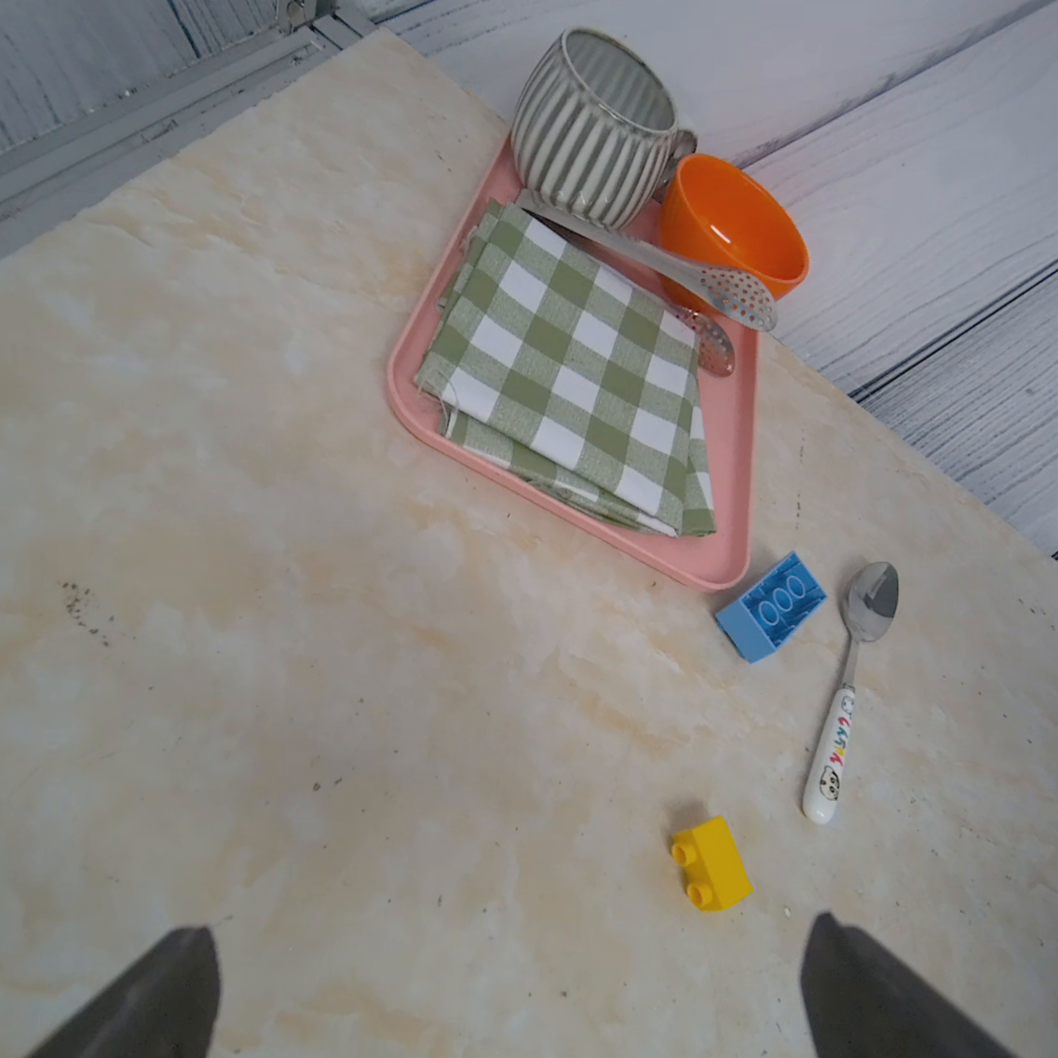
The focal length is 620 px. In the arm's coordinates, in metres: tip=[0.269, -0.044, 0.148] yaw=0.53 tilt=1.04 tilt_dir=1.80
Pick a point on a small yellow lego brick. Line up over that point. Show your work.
Small yellow lego brick: pixel (709, 859)
Spot straight below the gripper: (306, 951)
Offset right in the image: about 0.162 m
Offset up in the image: about 0.034 m
Image right, in the arm's axes = (cos(yaw), sin(yaw)) = (cos(0.53), sin(0.53)) = (0.863, 0.506)
Image up, in the arm's axes = (-sin(yaw), cos(yaw)) = (-0.506, 0.863)
Move = offset right * image right + offset up * image up = 0.162 * (0.863, 0.506) + 0.034 * (-0.506, 0.863) = (0.123, 0.111) m
Goal = tip + move = (0.269, -0.044) + (0.123, 0.111) = (0.392, 0.067) m
Distance to move = sqrt(0.123^2 + 0.111^2) = 0.166 m
Lined up already (within 0.02 m)? 0.166 >= 0.02, so no
